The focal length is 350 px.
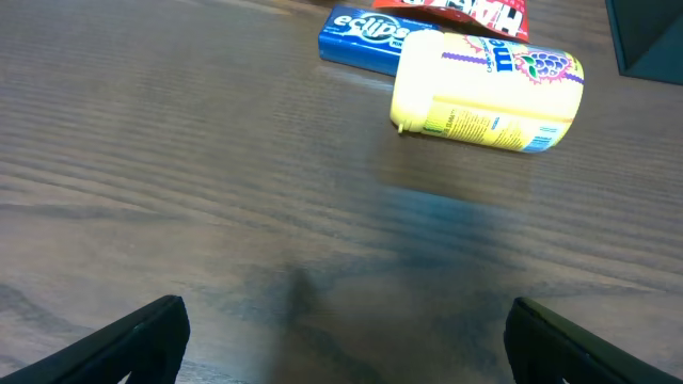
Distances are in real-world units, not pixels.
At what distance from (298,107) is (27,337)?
186 millimetres

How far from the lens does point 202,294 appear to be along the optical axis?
174 mm

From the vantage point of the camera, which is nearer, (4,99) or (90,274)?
(90,274)

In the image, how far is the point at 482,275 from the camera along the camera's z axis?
179mm

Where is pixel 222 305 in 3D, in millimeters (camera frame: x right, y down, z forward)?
(-61, 56, 172)

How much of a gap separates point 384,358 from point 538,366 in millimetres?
93

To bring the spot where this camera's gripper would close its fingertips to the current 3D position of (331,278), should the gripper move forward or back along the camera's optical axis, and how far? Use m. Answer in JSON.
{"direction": "forward", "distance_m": 0.083}

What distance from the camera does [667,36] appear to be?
0.216 meters

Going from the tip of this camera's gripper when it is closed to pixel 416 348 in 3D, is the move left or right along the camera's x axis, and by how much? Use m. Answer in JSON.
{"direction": "right", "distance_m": 0.035}

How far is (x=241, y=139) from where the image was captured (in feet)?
0.714

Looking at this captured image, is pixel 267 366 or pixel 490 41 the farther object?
pixel 490 41

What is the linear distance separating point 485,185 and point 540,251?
4.6 cm

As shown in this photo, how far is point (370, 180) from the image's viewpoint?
0.204 metres

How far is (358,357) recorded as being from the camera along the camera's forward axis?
16.1 cm

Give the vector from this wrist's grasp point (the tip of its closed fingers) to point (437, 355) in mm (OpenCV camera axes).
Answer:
(44, 43, 67)

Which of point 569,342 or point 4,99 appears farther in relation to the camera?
point 4,99

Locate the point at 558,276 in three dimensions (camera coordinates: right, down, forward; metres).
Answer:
(0.112, 0.044, 0.179)

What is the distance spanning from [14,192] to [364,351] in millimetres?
218

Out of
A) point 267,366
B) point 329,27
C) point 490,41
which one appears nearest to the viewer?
point 267,366

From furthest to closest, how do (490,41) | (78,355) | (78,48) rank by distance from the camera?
(78,48) → (490,41) → (78,355)

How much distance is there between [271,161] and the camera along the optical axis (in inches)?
8.26

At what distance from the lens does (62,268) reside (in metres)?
0.180

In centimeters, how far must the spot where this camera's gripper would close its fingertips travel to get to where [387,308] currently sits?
8.3

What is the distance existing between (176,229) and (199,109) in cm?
8.5

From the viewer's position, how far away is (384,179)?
0.672 ft

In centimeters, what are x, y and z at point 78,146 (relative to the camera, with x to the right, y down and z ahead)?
(-16.6, -2.9, 21.4)

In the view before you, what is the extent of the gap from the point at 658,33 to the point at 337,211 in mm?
235
